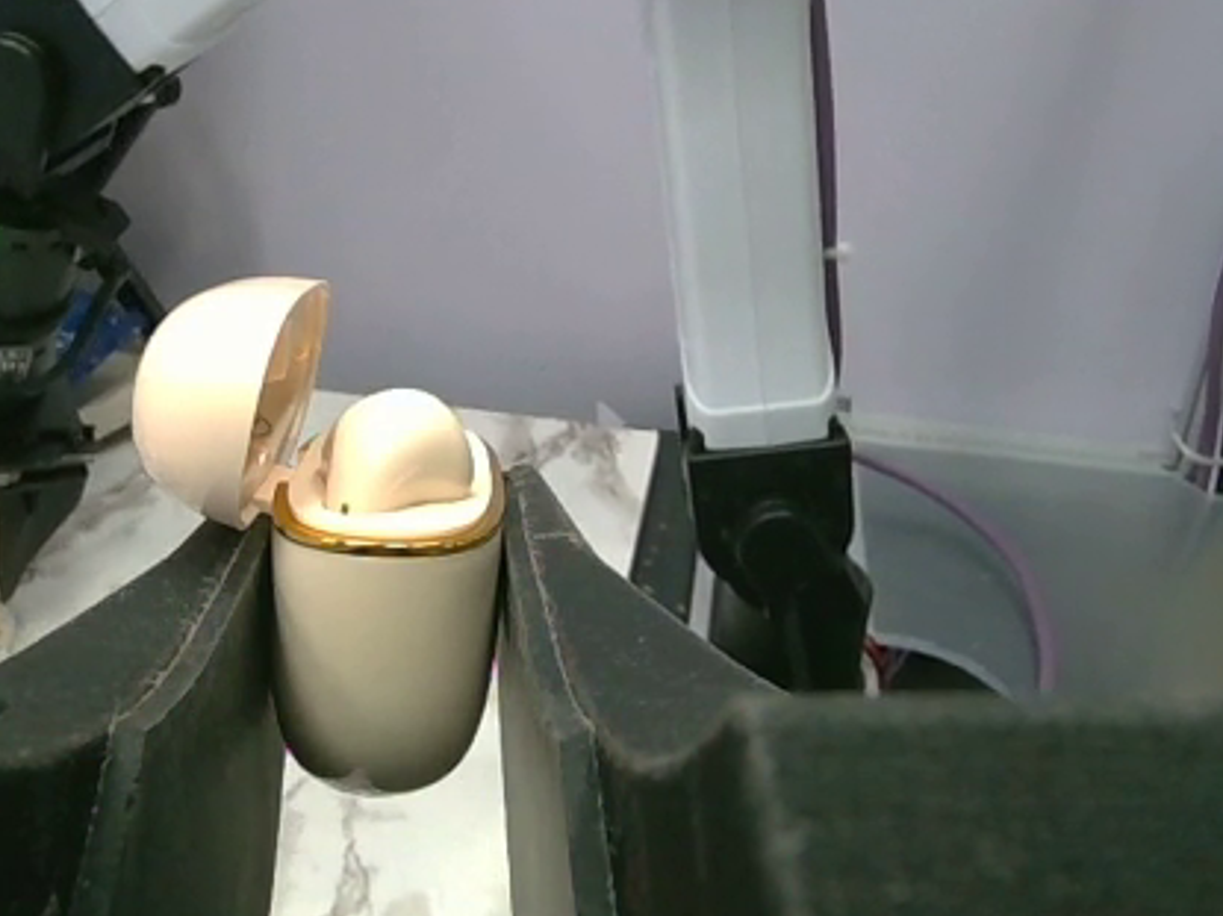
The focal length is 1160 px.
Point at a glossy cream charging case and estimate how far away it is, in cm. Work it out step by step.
Position in the image: (384, 511)
Opposite edges: (229, 285), (465, 746)
Size in pixels = √((465 − 229)² + (746 − 285)²) = 518 px
Actual size ≈ 5.1 cm
Depth = focal length × actual size / size in pixels = 1160 × 5.1 / 518 = 11.4 cm
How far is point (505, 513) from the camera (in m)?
0.122
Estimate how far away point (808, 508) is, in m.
0.441
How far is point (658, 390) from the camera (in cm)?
80.1
